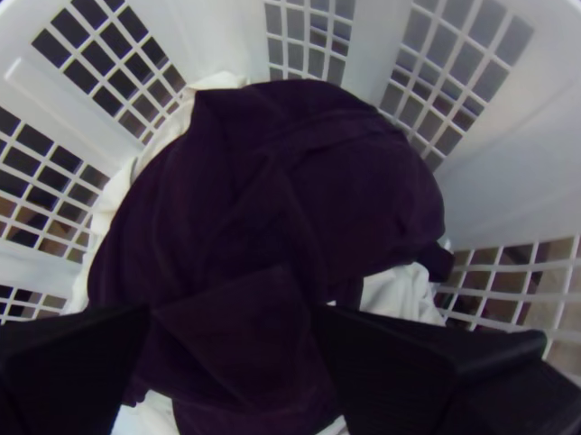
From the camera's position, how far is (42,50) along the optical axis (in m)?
0.144

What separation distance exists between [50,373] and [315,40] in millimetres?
282

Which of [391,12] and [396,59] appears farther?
[396,59]

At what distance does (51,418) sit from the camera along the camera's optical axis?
4.1 cm

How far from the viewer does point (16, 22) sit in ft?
0.366

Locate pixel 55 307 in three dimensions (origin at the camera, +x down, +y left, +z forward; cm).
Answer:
(9.4, 24.1, 24.6)

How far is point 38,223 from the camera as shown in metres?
0.209

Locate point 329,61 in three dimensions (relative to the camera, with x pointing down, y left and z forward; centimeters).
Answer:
(-14.0, -4.1, 25.5)

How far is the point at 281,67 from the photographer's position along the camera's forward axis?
28.5 centimetres

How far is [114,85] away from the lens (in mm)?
220

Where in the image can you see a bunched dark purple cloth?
(270,198)

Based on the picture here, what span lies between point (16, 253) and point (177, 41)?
0.807 ft

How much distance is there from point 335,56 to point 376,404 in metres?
0.259

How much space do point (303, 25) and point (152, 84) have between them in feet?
0.493

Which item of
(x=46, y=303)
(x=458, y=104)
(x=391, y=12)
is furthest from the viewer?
(x=46, y=303)

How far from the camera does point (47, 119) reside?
17.7 centimetres

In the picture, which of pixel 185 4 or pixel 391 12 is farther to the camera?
pixel 185 4

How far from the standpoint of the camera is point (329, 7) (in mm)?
201
